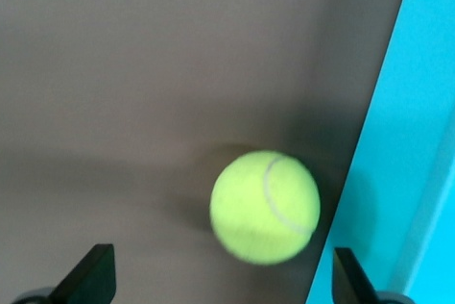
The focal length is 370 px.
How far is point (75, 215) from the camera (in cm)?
24.4
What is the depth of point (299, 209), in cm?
22.2
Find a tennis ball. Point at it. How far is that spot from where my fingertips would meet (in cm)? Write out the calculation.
Where the fingertips would meet: pixel (226, 255), depth ~ 16.4 cm
Tennis ball: pixel (266, 206), depth ~ 21.5 cm
Ahead = object depth - fingertip depth = 21.5 - 16.4 = 5.1 cm
Right of the fingertips ~ 2.0 cm
Down from the fingertips ~ -1.0 cm
Total distance = sqrt(ahead**2 + right**2 + down**2) = sqrt(5.1**2 + 2.0**2 + (-1.0)**2) = 5.6 cm
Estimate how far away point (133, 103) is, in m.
0.232
